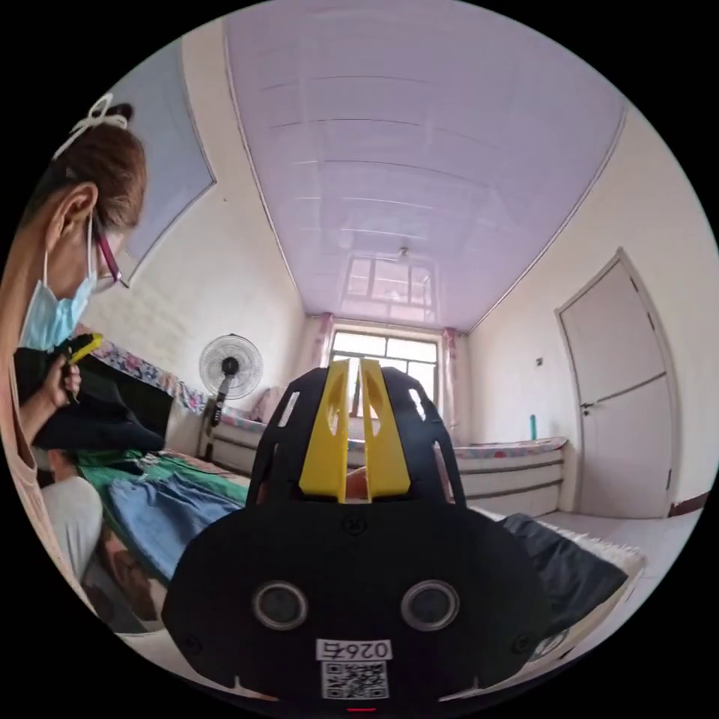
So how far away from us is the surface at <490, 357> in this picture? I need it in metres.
Depth: 3.972 metres.

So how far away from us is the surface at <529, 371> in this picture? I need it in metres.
Depth: 2.755 metres.

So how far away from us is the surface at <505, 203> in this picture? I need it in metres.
Depth: 2.130 metres.

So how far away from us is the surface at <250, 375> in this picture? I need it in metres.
Depth: 1.722 metres.

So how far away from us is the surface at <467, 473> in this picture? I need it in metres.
Depth: 1.800 metres.

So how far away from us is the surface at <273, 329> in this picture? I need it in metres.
Depth: 3.545 metres.

